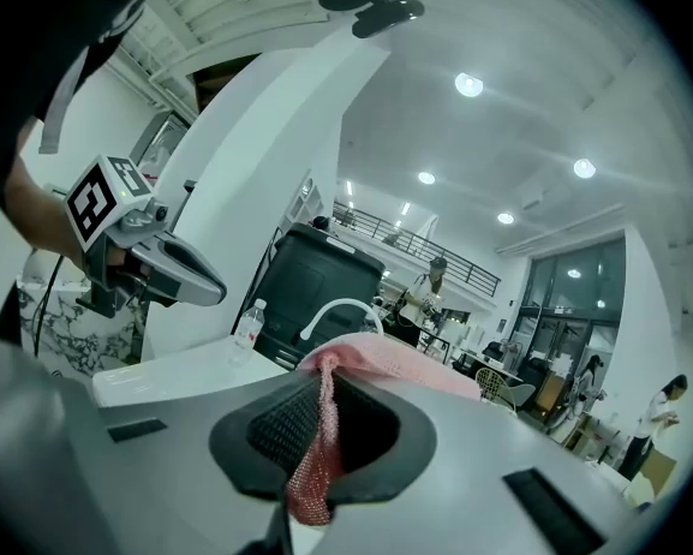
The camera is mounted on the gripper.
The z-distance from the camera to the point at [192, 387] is thirty-one centimetres.
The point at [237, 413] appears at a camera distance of five centimetres.
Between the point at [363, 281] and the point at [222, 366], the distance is sixty-six centimetres.
